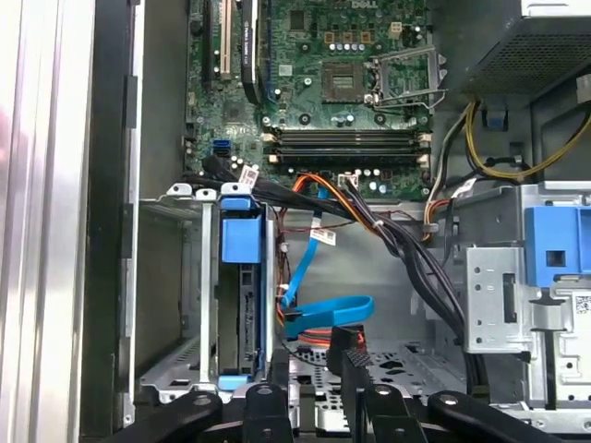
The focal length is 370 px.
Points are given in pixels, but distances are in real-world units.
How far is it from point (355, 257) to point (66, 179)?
0.32 metres

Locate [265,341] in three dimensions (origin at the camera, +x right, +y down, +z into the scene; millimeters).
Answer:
(-18, 72, 230)

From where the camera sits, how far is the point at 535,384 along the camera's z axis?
0.21 meters

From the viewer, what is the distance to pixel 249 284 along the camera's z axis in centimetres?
22.8

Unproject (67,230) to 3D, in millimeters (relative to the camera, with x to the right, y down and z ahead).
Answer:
(-243, 3, 390)

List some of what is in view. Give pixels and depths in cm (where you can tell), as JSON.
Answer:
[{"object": "disk", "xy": [242, 305], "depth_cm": 22.5}, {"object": "blue data cable", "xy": [324, 310]}]

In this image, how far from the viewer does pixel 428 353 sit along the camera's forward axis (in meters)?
0.35

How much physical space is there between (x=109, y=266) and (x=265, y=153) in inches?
7.37

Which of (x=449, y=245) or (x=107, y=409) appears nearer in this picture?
(x=107, y=409)

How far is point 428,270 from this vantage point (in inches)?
11.30

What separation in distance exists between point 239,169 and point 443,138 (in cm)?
21.0

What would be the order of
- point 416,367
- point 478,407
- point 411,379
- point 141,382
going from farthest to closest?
point 416,367
point 411,379
point 141,382
point 478,407

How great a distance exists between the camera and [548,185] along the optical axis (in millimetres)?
209

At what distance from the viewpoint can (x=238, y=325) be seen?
0.23m

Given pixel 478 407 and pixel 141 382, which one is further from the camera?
pixel 141 382

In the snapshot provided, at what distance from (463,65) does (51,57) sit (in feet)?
1.41

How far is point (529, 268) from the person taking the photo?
0.21 metres

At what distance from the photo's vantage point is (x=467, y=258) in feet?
0.70
